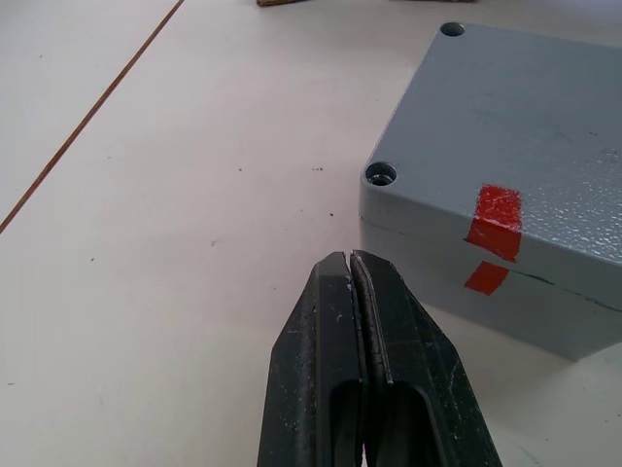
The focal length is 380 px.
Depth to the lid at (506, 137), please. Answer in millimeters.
97 mm or so.
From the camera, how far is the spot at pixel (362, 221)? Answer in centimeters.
Depth: 10.7 cm.
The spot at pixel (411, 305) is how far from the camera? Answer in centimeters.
Roughly 7.2 cm.
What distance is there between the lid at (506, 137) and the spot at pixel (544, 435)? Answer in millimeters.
87 mm
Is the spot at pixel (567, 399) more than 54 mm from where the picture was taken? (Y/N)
Y.
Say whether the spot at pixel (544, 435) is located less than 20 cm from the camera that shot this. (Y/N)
Y.
